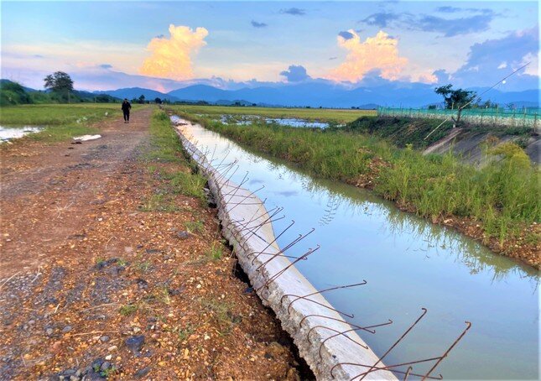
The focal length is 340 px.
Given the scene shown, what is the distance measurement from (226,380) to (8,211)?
434 centimetres

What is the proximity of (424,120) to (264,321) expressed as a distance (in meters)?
22.7

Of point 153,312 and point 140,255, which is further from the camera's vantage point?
point 140,255

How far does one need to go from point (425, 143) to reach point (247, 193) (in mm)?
14594

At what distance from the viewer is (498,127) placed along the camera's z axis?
1528cm

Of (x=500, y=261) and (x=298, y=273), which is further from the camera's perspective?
(x=500, y=261)

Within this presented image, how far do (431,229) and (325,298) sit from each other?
345 cm

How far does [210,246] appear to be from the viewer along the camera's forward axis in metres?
4.45

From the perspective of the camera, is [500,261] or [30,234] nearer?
[30,234]

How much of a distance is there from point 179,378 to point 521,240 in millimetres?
5588

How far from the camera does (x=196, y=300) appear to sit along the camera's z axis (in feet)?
10.3

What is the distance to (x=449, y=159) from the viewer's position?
928 centimetres

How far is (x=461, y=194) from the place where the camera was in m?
6.89

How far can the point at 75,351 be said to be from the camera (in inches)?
94.6

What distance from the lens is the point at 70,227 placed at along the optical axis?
4457 mm

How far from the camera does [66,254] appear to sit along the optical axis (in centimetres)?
373

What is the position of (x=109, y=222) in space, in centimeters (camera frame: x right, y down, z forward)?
(-220, 44, 470)

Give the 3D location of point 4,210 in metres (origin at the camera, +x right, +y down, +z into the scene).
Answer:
(-3.80, 0.28, 4.91)

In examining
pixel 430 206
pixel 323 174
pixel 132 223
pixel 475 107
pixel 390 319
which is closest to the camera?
pixel 390 319

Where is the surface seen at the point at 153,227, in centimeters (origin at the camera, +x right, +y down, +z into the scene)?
(-159, 50, 470)

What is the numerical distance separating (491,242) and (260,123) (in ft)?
59.6

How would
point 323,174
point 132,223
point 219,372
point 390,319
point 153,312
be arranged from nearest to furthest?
1. point 219,372
2. point 153,312
3. point 390,319
4. point 132,223
5. point 323,174

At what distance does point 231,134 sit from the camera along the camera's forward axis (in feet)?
72.0
